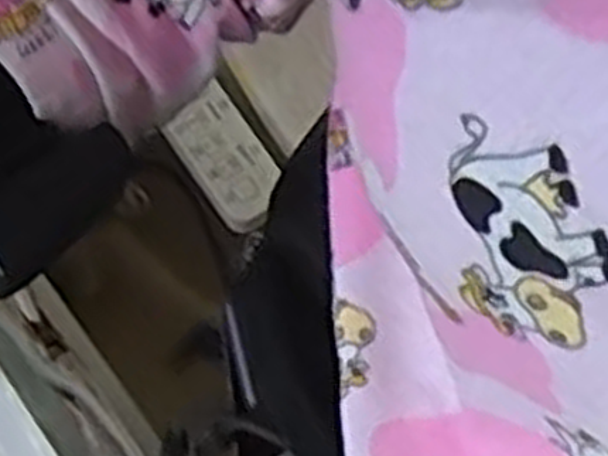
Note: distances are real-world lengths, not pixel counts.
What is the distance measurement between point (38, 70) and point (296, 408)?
144 millimetres

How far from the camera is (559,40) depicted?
224mm

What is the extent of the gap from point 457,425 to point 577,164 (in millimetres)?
148

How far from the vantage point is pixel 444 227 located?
26.0 cm

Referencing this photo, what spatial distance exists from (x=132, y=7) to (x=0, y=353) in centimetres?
54.9

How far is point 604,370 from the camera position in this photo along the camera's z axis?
0.833 ft

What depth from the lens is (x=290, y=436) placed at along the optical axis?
1.277ft

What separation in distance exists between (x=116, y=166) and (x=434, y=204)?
0.566 ft

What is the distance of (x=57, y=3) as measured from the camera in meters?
0.37

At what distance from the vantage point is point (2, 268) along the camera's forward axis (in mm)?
363

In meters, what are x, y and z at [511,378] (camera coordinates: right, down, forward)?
(0.053, 0.039, 0.289)

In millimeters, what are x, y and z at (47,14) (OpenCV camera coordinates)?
(-84, -69, 372)

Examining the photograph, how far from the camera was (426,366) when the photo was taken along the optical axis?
363 mm

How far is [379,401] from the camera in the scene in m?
0.36

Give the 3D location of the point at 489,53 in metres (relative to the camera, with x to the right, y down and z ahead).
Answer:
(0.037, -0.035, 0.233)

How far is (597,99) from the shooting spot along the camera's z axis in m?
0.22
